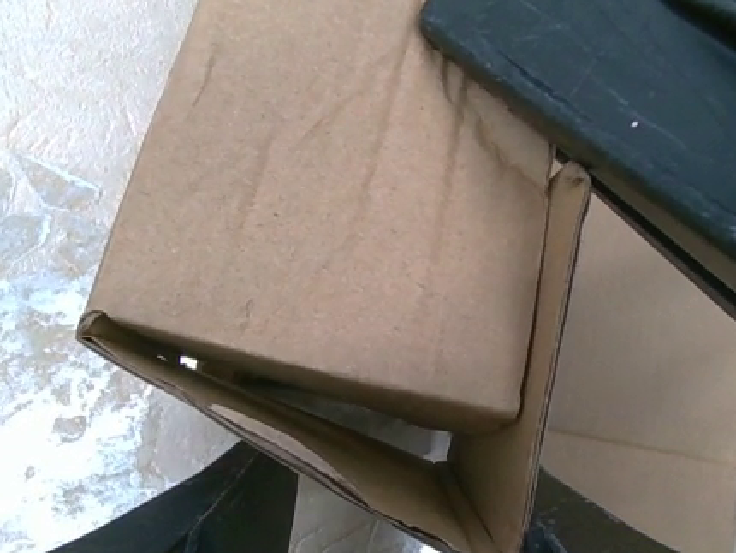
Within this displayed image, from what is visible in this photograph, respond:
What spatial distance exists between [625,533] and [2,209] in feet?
0.564

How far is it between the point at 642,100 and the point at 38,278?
0.158 m

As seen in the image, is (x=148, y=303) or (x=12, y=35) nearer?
(x=148, y=303)

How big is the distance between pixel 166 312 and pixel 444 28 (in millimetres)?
55

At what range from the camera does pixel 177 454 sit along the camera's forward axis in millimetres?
175

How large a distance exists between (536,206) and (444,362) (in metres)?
0.026

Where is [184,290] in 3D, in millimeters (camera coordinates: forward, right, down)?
(86, -23, 2)

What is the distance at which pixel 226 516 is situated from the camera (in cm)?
9.3

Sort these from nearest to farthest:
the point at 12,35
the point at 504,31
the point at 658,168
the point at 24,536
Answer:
the point at 658,168 → the point at 504,31 → the point at 24,536 → the point at 12,35

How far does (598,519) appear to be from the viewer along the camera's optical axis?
87 mm

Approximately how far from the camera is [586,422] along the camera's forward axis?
195mm

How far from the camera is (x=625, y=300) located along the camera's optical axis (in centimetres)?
20.5

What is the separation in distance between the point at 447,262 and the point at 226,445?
113mm

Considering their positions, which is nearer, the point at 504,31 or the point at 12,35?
the point at 504,31

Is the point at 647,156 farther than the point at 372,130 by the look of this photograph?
No

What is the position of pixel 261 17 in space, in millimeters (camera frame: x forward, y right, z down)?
(100, -15, -37)

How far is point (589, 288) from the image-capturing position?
20.4 cm

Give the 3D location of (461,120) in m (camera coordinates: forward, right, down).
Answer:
(0.095, 0.013, -0.022)

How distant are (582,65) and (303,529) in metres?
0.139

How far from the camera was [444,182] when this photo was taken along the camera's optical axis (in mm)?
91

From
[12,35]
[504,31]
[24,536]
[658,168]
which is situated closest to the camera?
[658,168]

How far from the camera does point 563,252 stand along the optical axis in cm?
8.5

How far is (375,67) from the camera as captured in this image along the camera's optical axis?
9.8 cm
